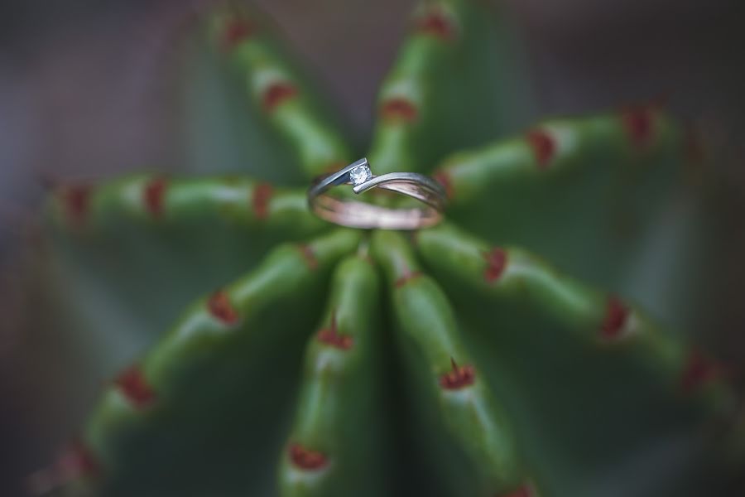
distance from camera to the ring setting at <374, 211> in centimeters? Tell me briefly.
Roughly 20.5 centimetres.

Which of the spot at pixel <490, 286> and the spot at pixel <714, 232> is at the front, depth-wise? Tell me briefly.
The spot at pixel <490, 286> is in front.

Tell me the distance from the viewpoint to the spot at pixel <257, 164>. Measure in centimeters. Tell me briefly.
Around 22.6 centimetres.

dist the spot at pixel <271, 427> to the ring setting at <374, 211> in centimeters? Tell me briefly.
Somewhere around 3.5 centimetres.

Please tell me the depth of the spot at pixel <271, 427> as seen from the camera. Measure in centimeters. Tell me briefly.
Roughly 20.3 centimetres.

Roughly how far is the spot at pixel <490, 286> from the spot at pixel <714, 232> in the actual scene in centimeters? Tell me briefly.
About 6.1 centimetres.

